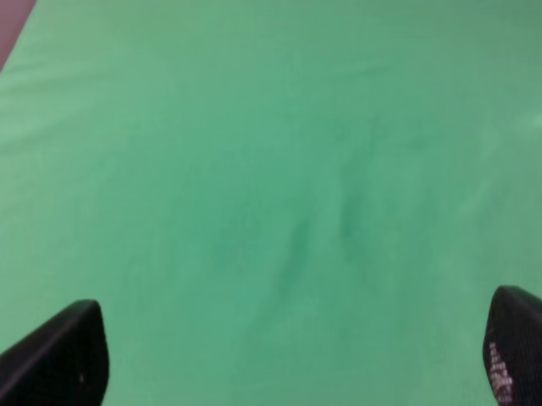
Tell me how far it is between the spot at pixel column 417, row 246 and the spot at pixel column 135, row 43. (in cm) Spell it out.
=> Thirty-one centimetres.
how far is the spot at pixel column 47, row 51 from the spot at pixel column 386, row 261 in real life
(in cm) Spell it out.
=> Thirty-five centimetres.
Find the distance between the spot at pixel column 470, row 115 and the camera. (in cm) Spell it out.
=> Forty-six centimetres.
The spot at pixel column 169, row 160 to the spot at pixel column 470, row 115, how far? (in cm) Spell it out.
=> Twenty-six centimetres.
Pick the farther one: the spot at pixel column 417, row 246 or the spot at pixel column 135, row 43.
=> The spot at pixel column 135, row 43.
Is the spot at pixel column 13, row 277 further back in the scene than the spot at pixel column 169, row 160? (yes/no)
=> No.
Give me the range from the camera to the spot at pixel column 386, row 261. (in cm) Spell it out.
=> Thirty-eight centimetres.
